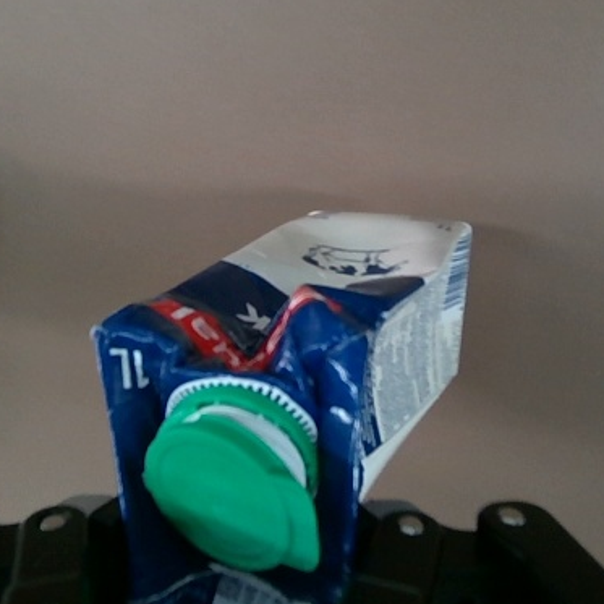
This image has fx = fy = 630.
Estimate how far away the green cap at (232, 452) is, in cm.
10.2
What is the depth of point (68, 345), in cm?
40.5
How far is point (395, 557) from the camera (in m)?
0.105
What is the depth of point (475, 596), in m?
0.095
